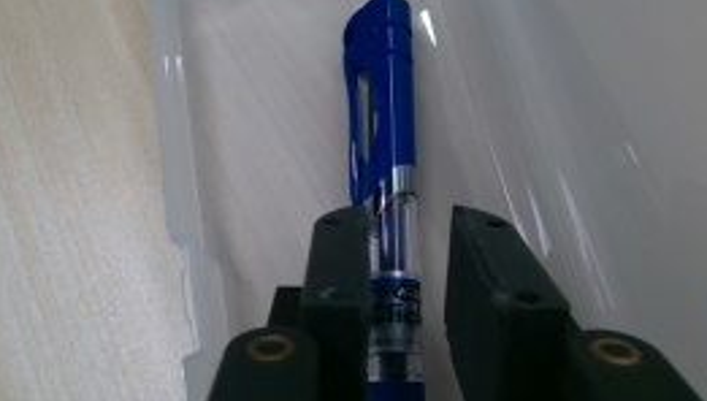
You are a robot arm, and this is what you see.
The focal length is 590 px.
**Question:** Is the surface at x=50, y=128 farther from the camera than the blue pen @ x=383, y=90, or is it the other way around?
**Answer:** surface at x=50, y=128

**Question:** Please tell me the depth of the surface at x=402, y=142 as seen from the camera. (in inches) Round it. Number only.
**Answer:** 4

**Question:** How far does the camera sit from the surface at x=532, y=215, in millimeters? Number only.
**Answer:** 130

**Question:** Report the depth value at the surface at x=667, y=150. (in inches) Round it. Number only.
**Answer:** 5

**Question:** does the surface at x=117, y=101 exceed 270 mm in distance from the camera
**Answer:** No

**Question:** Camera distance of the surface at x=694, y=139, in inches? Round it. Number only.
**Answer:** 5

